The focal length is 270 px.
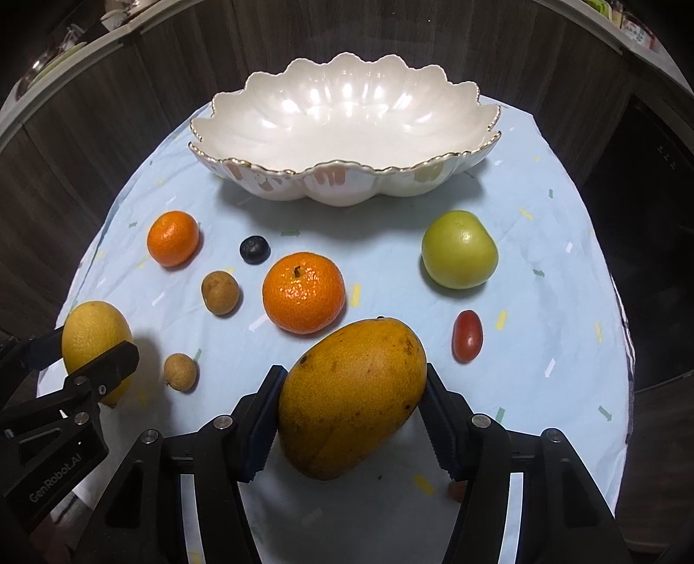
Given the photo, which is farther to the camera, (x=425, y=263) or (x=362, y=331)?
(x=425, y=263)

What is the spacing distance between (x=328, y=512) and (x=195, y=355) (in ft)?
0.41

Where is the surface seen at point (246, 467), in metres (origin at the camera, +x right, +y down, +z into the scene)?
(-0.029, 0.047, 0.060)

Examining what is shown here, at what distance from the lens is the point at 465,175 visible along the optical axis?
215 millimetres

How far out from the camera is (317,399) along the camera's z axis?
0.291 ft

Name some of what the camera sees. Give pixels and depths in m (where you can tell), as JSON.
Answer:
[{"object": "blueberry", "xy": [255, 250], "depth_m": 0.175}, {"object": "red cherry tomato", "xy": [467, 336], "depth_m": 0.140}, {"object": "white scalloped bowl", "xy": [347, 167], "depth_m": 0.123}, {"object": "green fruit", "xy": [460, 250], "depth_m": 0.136}, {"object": "orange-yellow mango", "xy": [351, 397], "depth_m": 0.087}, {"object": "citrus fruit", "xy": [93, 330]}]

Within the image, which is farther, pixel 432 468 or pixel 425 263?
pixel 425 263

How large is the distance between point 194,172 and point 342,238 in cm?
19.9

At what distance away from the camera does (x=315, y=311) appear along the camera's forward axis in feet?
0.45

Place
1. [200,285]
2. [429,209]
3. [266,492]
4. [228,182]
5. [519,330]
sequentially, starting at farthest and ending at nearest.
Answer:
[228,182] → [429,209] → [200,285] → [519,330] → [266,492]

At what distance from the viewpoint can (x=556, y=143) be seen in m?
0.47

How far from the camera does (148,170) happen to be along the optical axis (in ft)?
0.80

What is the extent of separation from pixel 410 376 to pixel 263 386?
0.06m

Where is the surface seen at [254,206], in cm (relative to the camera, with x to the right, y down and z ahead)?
(-8.1, -7.8, 20.7)

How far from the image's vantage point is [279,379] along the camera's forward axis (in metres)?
0.10

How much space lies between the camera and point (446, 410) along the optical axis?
0.08m

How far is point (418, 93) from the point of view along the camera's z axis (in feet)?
0.78

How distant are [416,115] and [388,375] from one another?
0.947 ft
